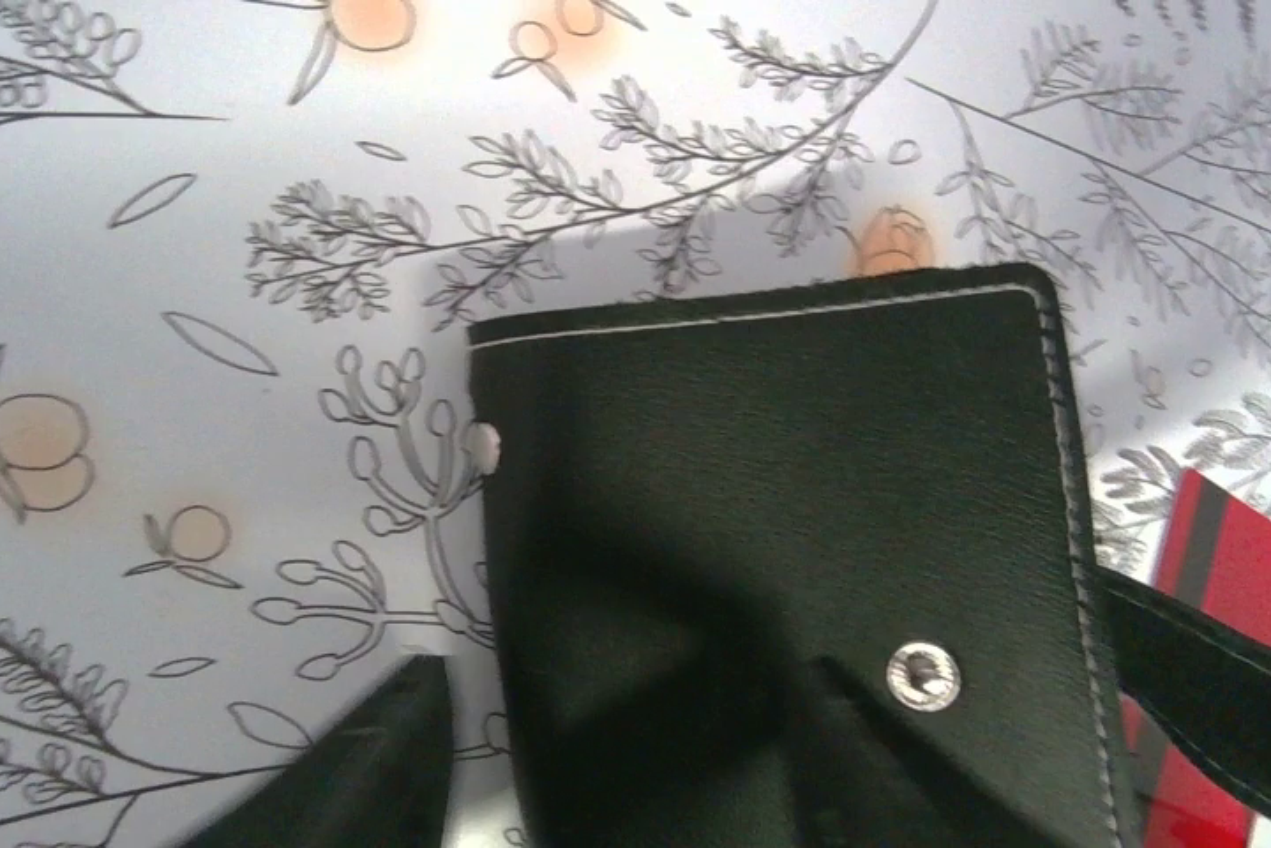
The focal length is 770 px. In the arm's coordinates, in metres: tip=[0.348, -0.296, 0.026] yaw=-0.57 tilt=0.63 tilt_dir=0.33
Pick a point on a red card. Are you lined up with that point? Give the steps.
Red card: at (1233, 560)
Spot straight below the gripper: (625, 698)
Error right in the picture ≈ 0.157 m
Error up in the picture ≈ 0.005 m
Picture right, in the arm's axes = (cos(yaw), sin(yaw)) = (cos(-0.57), sin(-0.57)) = (0.842, -0.540)
Picture up, in the arm's axes = (-sin(yaw), cos(yaw)) = (0.540, 0.842)
Move = error right × picture right + error up × picture up = 0.157 × (0.842, -0.540) + 0.005 × (0.540, 0.842) = (0.135, -0.081) m
Target = tip + move = (0.348, -0.296) + (0.135, -0.081) = (0.483, -0.377) m
Distance to move = √(0.135² + (-0.081)²) = 0.157 m
Lined up (within 0.02 m)? 0.157 ≥ 0.02, so no
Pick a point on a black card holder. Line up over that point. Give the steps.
Black card holder: at (791, 469)
Spot straight below the gripper: (625, 698)
Error right in the picture ≈ 0.017 m
Error up in the picture ≈ 0.029 m
Picture right, in the arm's axes = (cos(yaw), sin(yaw)) = (cos(-0.57), sin(-0.57)) = (0.842, -0.540)
Picture up, in the arm's axes = (-sin(yaw), cos(yaw)) = (0.540, 0.842)
Move = error right × picture right + error up × picture up = 0.017 × (0.842, -0.540) + 0.029 × (0.540, 0.842) = (0.030, 0.015) m
Target = tip + move = (0.348, -0.296) + (0.030, 0.015) = (0.378, -0.281) m
Distance to move = √(0.030² + 0.015²) = 0.034 m
Lined up before the move (within 0.02 m)? 0.034 ≥ 0.02, so no
